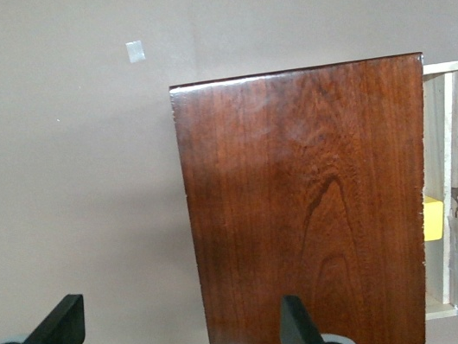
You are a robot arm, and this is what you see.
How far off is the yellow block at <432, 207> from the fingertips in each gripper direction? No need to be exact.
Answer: 29 centimetres to the right, 0 centimetres up, 25 centimetres forward
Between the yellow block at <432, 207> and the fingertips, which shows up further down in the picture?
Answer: the fingertips
